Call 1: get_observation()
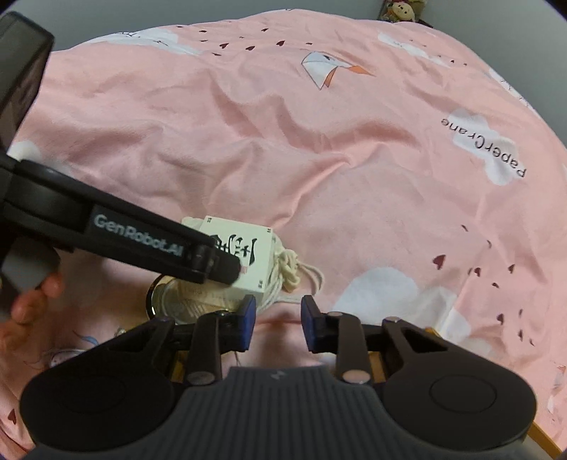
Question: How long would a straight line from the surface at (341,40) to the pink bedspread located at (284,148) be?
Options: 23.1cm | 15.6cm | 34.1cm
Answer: 34.1cm

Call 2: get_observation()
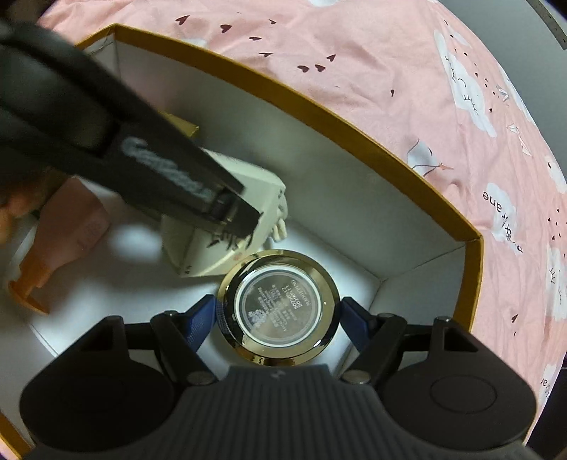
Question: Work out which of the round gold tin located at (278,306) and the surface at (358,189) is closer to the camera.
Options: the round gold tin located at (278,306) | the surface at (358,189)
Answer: the round gold tin located at (278,306)

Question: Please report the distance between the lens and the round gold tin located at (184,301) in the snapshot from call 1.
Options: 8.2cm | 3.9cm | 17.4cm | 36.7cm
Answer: 17.4cm

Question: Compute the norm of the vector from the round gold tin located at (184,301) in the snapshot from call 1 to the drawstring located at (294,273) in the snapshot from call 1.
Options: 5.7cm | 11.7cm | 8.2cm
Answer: 8.2cm

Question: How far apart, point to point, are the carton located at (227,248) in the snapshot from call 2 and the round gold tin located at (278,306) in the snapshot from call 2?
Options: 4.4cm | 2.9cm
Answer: 4.4cm

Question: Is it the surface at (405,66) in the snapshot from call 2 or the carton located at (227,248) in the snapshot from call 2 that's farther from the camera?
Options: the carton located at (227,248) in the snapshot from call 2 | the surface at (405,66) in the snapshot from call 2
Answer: the surface at (405,66) in the snapshot from call 2

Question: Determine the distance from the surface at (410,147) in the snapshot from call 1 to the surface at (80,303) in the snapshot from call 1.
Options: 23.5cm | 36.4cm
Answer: 36.4cm

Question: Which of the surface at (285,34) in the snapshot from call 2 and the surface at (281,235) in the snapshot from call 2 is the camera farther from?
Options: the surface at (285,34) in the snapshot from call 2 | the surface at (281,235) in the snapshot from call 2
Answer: the surface at (285,34) in the snapshot from call 2

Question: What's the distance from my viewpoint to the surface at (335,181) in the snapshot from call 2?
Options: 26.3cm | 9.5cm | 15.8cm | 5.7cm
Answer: 15.8cm

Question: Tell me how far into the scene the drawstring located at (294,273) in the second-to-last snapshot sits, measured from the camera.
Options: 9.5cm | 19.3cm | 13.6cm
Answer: 19.3cm

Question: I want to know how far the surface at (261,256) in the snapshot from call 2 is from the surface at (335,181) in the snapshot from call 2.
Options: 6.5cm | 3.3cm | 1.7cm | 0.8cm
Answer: 6.5cm

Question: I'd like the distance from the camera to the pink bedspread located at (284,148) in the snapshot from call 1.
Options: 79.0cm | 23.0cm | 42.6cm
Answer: 23.0cm

